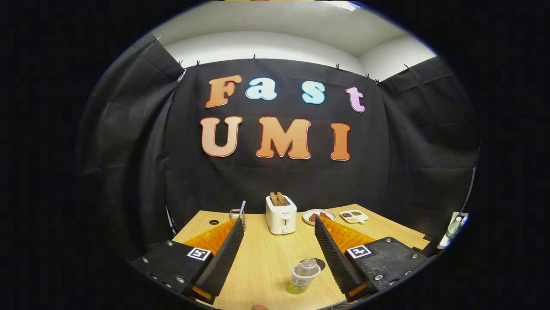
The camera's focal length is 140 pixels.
Say the depth of the table at <267, 263>. In meters, please.
0.344 metres
Please compute the straight-line distance between the table at <267, 263> and pixel <291, 117>. In meters, please.
0.918 metres
For pixel <380, 233> and pixel <279, 169>, which is farther from the camera?
Pixel <279, 169>
camera to pixel <162, 116> distance pls
In meters, please.
0.678 metres
